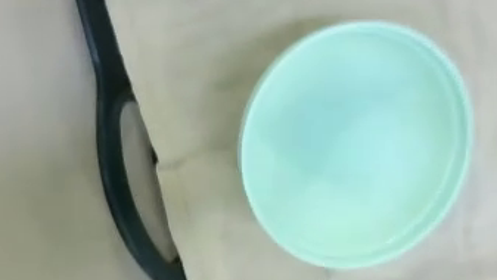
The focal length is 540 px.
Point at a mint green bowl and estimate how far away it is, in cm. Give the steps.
Pixel: (356, 134)
Opposite edges: (356, 22), (356, 267)
Span in pixels = 267 - 22 = 245 px
True span: about 11.3 cm
Distance from the camera = focal length * true span / span in pixels = 540 * 11.3 / 245 = 24.9 cm
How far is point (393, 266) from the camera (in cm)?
30.9
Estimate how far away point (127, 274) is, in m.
0.287
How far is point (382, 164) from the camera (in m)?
0.249
